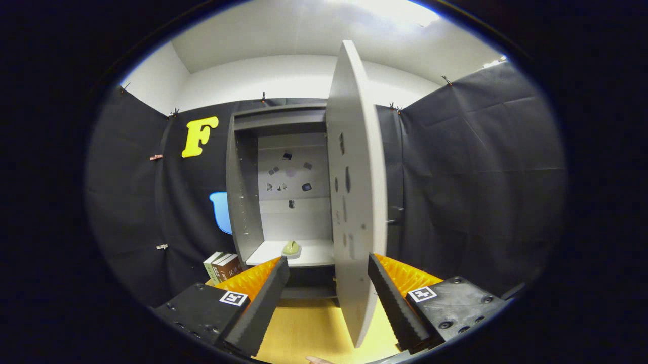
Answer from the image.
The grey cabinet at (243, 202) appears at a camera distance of 0.578 m.
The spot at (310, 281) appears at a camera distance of 0.628 m.
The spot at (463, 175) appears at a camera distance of 0.685 m.
